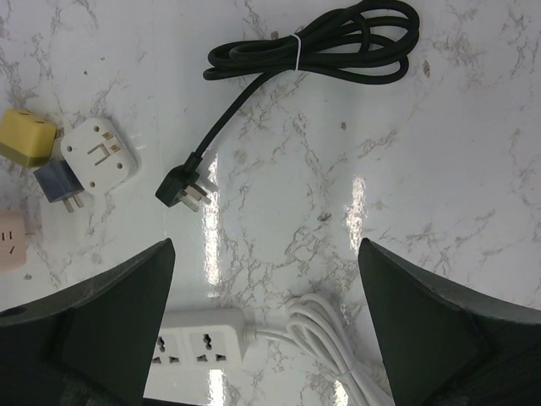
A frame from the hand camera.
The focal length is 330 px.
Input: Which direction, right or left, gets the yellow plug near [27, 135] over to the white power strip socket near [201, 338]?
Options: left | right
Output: right
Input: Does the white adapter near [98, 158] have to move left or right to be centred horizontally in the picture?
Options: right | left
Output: right
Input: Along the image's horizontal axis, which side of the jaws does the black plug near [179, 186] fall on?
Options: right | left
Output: left
